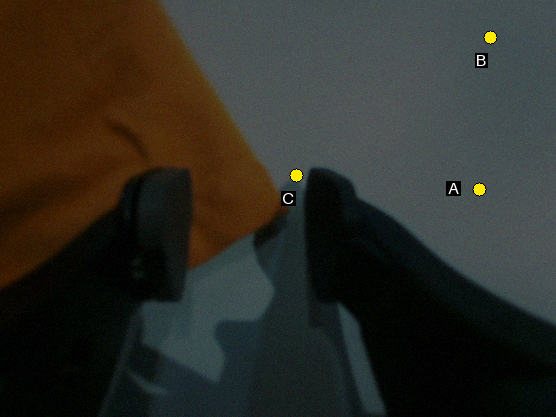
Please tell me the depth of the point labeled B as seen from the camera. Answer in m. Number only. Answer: 0.125
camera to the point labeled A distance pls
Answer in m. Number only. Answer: 0.117
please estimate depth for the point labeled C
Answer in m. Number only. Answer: 0.126
